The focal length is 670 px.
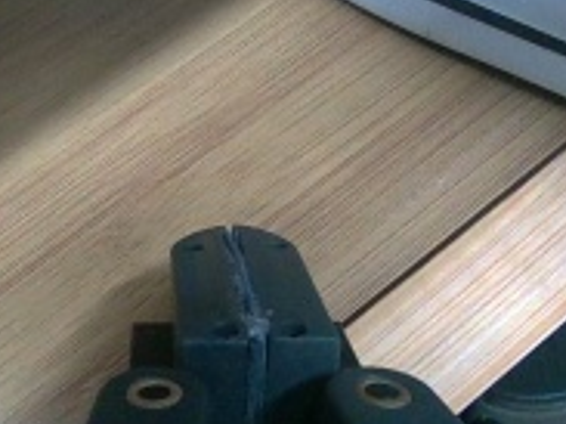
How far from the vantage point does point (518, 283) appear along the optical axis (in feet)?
0.365

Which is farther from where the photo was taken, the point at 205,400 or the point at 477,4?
the point at 477,4

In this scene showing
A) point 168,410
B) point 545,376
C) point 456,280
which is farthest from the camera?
point 545,376

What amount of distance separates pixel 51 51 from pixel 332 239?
7.2cm

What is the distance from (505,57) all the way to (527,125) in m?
0.013

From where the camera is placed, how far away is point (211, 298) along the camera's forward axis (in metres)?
0.082

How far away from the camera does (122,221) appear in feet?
0.394

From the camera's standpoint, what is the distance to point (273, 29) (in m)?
0.141

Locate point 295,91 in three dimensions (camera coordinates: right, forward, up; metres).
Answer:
(0.002, 0.134, 0.023)

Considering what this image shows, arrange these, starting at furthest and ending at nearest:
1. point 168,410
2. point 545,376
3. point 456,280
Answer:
point 545,376
point 456,280
point 168,410

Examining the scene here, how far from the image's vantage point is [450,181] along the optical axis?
0.404ft

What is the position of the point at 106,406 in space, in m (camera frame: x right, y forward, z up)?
(-0.018, 0.067, -0.020)

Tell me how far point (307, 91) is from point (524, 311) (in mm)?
56

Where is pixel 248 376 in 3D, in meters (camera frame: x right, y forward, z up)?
(-0.004, 0.077, -0.019)

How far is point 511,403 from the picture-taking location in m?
0.246

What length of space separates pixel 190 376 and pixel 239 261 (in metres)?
0.021

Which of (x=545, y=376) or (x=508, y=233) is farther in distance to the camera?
(x=545, y=376)

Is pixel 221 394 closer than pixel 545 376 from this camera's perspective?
Yes

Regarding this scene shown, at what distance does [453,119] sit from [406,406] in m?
0.071

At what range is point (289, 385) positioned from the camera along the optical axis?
0.078 metres

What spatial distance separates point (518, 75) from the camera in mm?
134

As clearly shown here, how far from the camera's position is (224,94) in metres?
0.134
